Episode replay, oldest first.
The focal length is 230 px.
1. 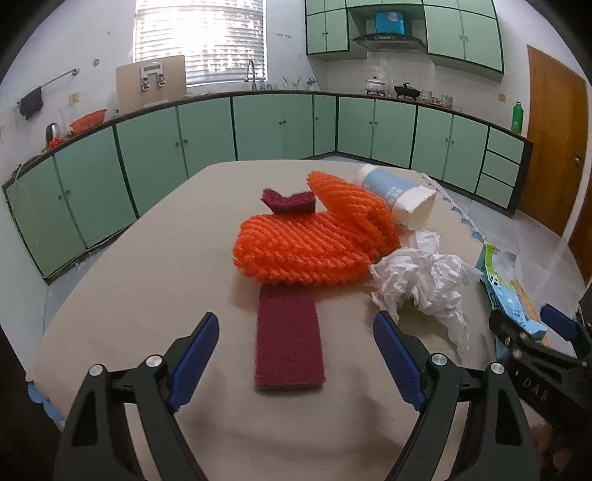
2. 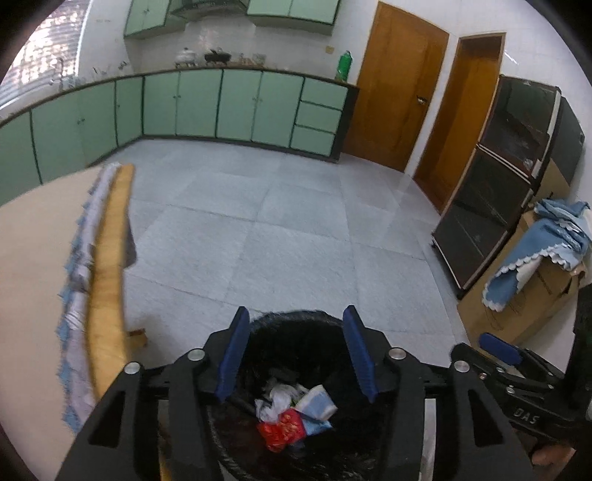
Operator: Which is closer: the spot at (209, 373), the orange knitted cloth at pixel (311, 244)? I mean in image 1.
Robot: The spot at (209, 373) is closest.
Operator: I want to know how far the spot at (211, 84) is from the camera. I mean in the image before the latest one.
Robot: It's 62 in away.
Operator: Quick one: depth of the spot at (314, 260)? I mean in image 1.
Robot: Its depth is about 7 in.
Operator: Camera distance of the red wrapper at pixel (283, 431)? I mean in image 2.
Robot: It's about 15 in away.
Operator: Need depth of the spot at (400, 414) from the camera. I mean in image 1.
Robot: The depth is 4 in.
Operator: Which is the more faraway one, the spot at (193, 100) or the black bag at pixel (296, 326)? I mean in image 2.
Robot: My answer is the spot at (193, 100).
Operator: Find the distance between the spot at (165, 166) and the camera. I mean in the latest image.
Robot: It's about 55 in away.
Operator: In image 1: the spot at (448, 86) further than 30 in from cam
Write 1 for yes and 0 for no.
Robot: 1
